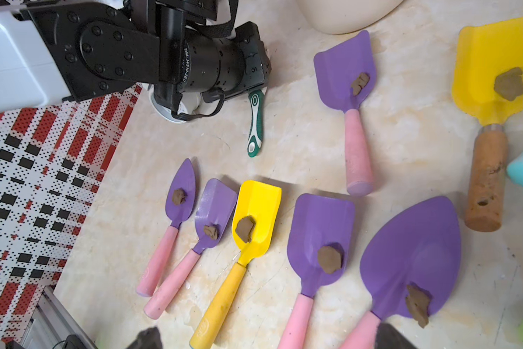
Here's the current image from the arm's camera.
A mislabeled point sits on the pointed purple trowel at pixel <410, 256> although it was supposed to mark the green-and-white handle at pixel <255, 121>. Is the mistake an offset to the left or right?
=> right
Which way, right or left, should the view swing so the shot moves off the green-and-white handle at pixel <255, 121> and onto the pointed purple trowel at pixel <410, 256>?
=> right
